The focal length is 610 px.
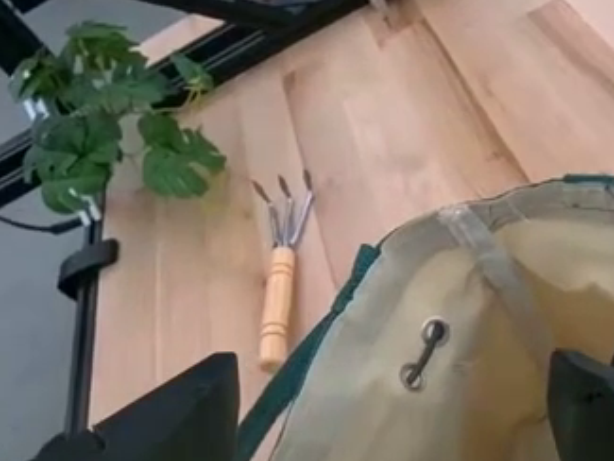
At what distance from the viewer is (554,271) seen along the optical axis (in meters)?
0.175

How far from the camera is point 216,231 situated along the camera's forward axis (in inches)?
19.06

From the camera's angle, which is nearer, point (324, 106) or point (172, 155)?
point (172, 155)

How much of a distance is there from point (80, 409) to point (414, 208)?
0.897ft

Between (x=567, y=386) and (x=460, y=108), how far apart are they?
37.4 cm

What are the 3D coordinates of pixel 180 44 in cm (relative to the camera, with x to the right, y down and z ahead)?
(-13.7, -20.2, 69.1)

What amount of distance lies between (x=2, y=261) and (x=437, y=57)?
2.242m

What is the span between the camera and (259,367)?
36.9 cm

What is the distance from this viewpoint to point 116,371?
441 mm

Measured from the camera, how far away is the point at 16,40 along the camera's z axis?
56.6cm

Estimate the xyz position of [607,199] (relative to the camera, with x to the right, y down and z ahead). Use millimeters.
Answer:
(86, -9, 171)

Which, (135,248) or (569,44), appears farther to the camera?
(135,248)

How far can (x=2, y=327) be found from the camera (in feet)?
6.770

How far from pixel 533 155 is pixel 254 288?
20.5cm

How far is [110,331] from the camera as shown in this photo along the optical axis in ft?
1.543

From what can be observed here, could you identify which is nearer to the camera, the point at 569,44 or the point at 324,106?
the point at 569,44

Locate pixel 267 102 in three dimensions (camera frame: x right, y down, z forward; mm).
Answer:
(-34, -114, 563)

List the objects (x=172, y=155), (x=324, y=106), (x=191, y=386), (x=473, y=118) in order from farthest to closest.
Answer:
(x=324, y=106)
(x=172, y=155)
(x=473, y=118)
(x=191, y=386)

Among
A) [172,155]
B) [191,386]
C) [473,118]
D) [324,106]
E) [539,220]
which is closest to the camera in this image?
[191,386]

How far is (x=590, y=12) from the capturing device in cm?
44.2

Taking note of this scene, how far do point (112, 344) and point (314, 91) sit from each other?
267 millimetres

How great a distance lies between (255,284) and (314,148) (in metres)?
0.127

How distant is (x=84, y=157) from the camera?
48.0cm
